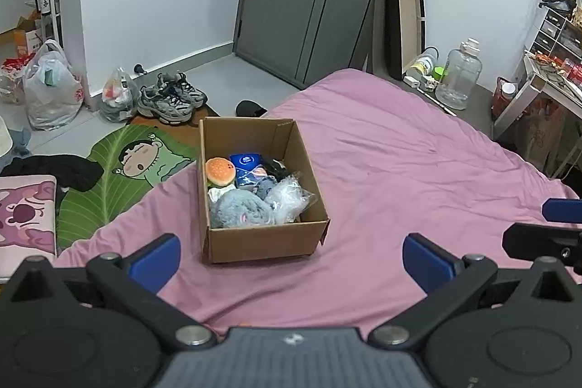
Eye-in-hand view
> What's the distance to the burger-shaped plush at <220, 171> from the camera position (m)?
0.511 m
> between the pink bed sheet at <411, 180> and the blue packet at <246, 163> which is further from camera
The pink bed sheet
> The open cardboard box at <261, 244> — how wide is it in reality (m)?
0.163 m
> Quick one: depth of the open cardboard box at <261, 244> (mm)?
413 mm
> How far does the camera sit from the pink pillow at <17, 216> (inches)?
28.3 in
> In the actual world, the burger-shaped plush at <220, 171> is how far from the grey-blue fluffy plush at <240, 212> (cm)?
11.1 cm
